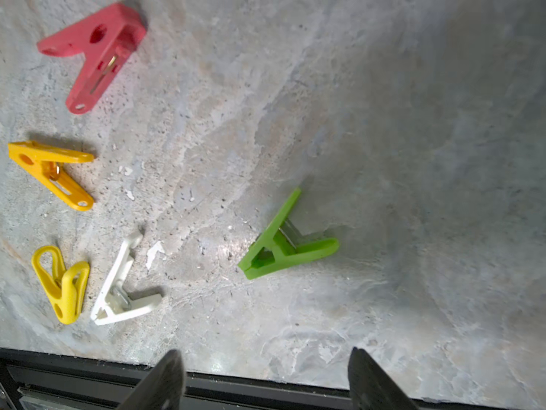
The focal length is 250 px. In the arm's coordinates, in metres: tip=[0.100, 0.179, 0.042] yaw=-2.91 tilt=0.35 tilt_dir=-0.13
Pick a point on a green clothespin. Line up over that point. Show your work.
Green clothespin: at (273, 255)
Spot straight below the gripper: (286, 299)
Gap right in the picture ≈ -0.006 m
Gap up in the picture ≈ 0.026 m
Picture right, in the arm's axes = (cos(yaw), sin(yaw)) = (cos(-2.91), sin(-2.91)) = (-0.973, -0.230)
Picture up, in the arm's axes = (-sin(yaw), cos(yaw)) = (0.230, -0.973)
Move = gap right × picture right + gap up × picture up = -0.006 × (-0.973, -0.230) + 0.026 × (0.230, -0.973) = (0.012, -0.024) m
New position = tip + move = (0.100, 0.179) + (0.012, -0.024) = (0.112, 0.155) m
Length of the move = √(0.012² + (-0.024)²) = 0.027 m
Already lined up (within 0.02 m)? 0.027 ≥ 0.02, so no
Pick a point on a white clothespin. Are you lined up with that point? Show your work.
White clothespin: at (114, 308)
Spot straight below the gripper: (286, 299)
Gap right in the picture ≈ -0.108 m
Gap up in the picture ≈ -0.023 m
Picture right, in the arm's axes = (cos(yaw), sin(yaw)) = (cos(-2.91), sin(-2.91)) = (-0.973, -0.230)
Picture up, in the arm's axes = (-sin(yaw), cos(yaw)) = (0.230, -0.973)
Move = gap right × picture right + gap up × picture up = -0.108 × (-0.973, -0.230) + (-0.023) × (0.230, -0.973) = (0.100, 0.047) m
New position = tip + move = (0.100, 0.179) + (0.100, 0.047) = (0.200, 0.226) m
Length of the move = √(0.100² + 0.047²) = 0.110 m
Lined up (within 0.02 m)? 0.110 ≥ 0.02, so no
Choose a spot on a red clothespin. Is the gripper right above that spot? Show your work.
Red clothespin: at (107, 36)
Spot straight below the gripper: (286, 299)
Gap right in the picture ≈ -0.081 m
Gap up in the picture ≈ 0.113 m
Picture right, in the arm's axes = (cos(yaw), sin(yaw)) = (cos(-2.91), sin(-2.91)) = (-0.973, -0.230)
Picture up, in the arm's axes = (-sin(yaw), cos(yaw)) = (0.230, -0.973)
Move = gap right × picture right + gap up × picture up = -0.081 × (-0.973, -0.230) + 0.113 × (0.230, -0.973) = (0.105, -0.091) m
New position = tip + move = (0.100, 0.179) + (0.105, -0.091) = (0.205, 0.088) m
Length of the move = √(0.105² + (-0.091)²) = 0.139 m
Lined up (within 0.02 m)? 0.139 ≥ 0.02, so no
